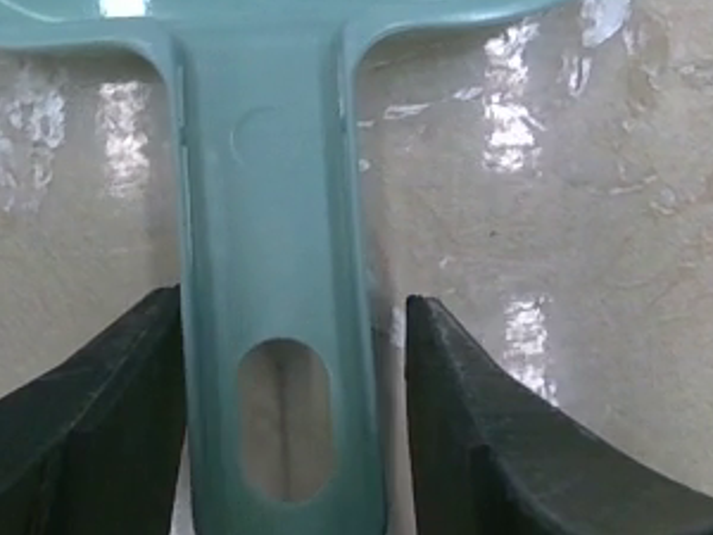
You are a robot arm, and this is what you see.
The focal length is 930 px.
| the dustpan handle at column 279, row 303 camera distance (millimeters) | 137 |
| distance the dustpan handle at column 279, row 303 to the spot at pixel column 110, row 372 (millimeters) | 33 |
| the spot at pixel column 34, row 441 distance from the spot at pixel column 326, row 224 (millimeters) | 59 |
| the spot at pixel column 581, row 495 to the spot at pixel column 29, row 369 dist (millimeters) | 118 |
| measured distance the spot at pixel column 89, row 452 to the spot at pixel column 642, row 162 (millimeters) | 118 |
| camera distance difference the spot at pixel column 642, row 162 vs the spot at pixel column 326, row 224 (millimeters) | 34 |
